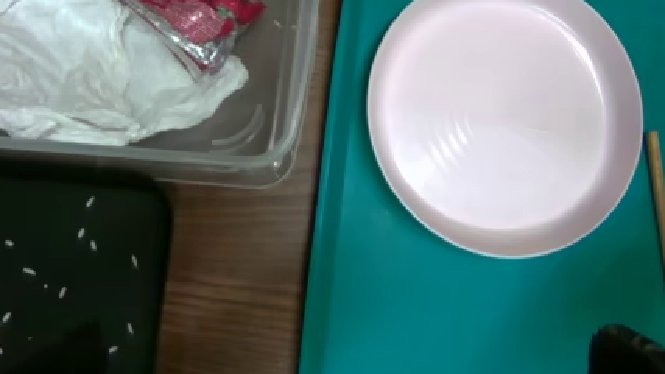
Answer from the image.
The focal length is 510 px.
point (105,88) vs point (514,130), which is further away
Point (514,130)
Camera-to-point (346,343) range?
Approx. 32.0 cm
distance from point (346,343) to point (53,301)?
Approx. 17.5 cm
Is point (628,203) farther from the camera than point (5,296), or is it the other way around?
Point (628,203)
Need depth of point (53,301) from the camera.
Approx. 30.2 cm
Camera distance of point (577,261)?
Approx. 34.0 cm
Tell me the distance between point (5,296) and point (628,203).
Approx. 40.1 cm
